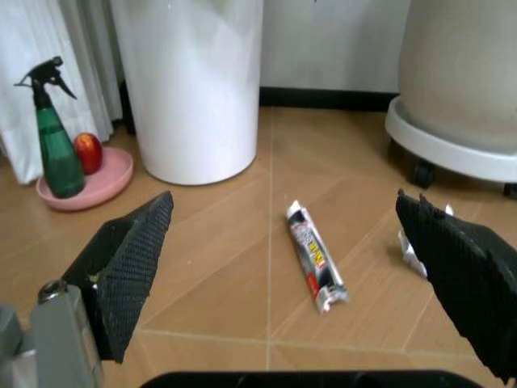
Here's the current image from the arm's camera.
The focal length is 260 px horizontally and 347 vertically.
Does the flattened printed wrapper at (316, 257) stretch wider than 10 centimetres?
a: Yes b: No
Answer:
b
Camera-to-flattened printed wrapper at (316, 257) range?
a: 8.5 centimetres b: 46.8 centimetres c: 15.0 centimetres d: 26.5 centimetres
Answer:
b
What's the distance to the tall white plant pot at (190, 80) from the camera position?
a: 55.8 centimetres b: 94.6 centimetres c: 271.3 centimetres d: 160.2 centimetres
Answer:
a
